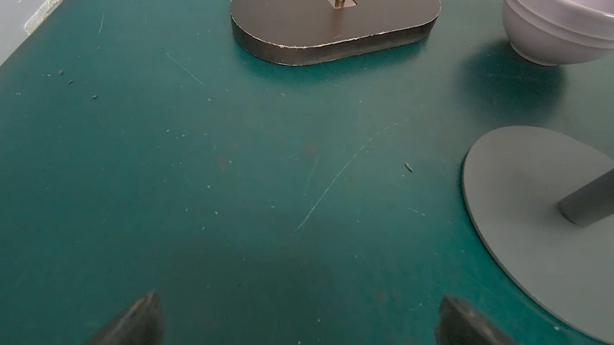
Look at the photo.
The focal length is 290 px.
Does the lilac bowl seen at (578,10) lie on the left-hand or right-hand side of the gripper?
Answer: right
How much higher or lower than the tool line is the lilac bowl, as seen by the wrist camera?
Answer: up: 78 mm
